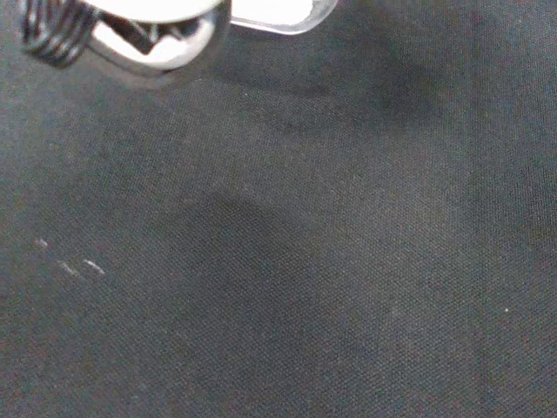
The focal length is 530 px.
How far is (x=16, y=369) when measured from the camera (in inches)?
4.90

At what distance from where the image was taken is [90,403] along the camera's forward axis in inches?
4.80

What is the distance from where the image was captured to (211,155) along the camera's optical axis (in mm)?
152

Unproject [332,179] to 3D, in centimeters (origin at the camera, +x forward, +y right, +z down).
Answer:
(15.1, 1.4, -0.9)

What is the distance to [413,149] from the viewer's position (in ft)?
0.513

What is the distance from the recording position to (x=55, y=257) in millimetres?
137

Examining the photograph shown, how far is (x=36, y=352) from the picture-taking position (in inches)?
4.97

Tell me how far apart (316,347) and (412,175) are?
57mm

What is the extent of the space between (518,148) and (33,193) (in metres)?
0.138

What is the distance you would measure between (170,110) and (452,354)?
10.3 cm

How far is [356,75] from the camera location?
0.549ft

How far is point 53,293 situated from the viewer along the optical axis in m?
0.133

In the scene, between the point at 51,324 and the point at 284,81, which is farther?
the point at 284,81

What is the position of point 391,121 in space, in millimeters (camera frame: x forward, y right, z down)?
(160, 33, -27)

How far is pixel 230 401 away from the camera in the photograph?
12.4cm

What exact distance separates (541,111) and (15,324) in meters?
0.159

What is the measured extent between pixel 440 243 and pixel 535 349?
34 mm

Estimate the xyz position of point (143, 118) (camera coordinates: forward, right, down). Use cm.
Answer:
(15.6, -4.0, -2.7)

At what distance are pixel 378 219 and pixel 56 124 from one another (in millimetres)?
95

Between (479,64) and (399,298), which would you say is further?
(479,64)

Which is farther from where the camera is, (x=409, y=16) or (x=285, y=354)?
(x=409, y=16)
